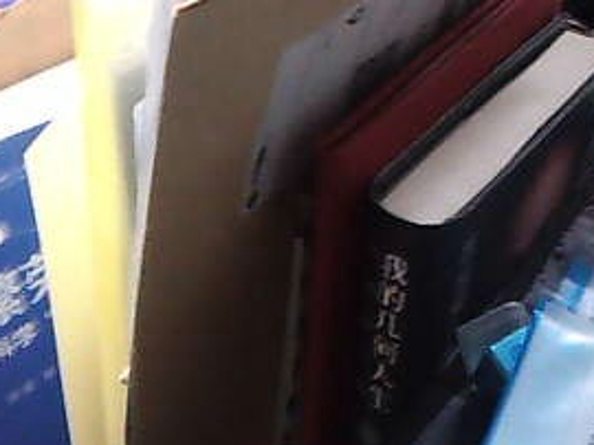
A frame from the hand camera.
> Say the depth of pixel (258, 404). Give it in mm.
343 mm
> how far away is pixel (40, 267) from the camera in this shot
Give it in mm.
380 mm
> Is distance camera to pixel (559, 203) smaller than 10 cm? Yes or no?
No
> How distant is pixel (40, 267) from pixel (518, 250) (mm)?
177 mm
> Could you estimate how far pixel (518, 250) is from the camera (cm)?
33 cm
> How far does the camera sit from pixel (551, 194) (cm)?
34 cm
